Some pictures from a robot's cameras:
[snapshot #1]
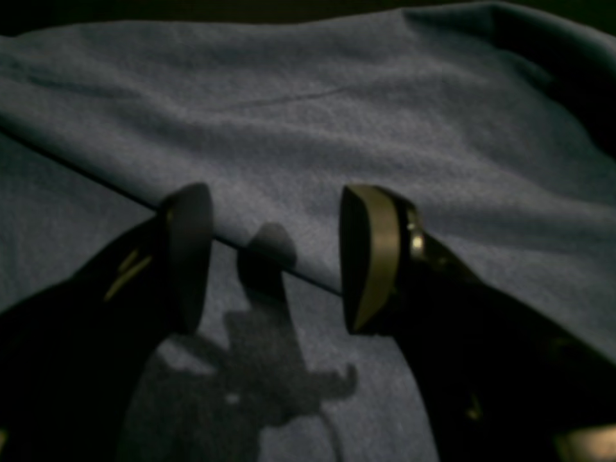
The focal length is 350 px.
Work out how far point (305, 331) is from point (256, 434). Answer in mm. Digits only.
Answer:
49
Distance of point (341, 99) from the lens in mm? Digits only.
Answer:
211
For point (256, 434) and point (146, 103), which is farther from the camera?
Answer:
point (146, 103)
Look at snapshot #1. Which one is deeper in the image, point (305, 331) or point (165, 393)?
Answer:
point (305, 331)
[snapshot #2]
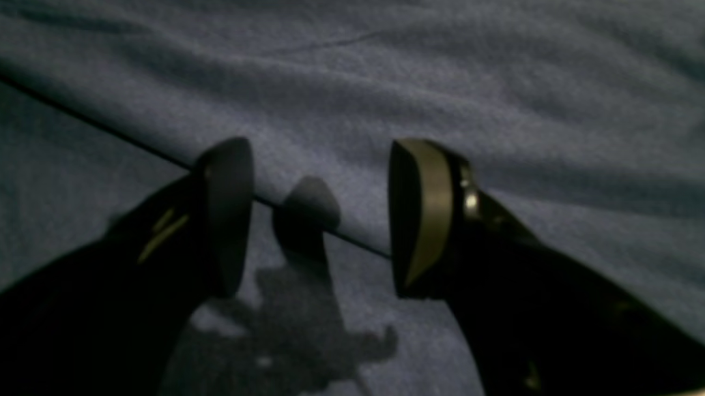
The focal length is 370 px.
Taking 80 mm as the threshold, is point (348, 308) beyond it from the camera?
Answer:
yes
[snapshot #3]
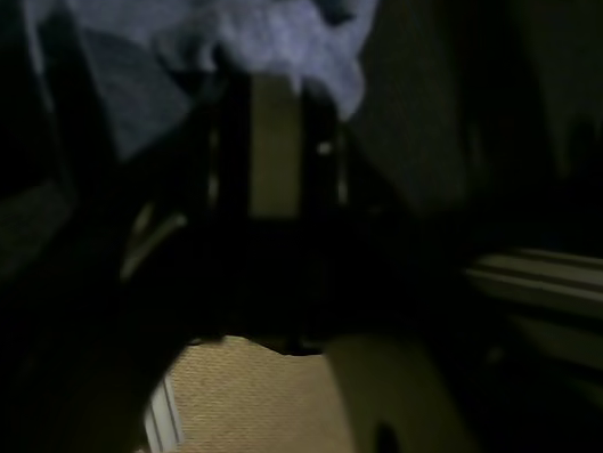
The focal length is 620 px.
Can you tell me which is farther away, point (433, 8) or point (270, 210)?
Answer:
point (433, 8)
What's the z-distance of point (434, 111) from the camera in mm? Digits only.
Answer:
292
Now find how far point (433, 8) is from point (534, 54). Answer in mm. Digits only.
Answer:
86
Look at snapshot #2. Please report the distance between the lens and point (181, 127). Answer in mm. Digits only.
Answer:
174
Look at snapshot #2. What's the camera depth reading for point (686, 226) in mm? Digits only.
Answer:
220
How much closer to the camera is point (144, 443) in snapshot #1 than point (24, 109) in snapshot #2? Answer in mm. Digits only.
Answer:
30
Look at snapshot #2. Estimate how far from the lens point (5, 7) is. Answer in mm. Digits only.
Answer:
172
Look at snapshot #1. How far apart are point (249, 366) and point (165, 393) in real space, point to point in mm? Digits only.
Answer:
38
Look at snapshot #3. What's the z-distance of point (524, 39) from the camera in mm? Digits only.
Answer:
333
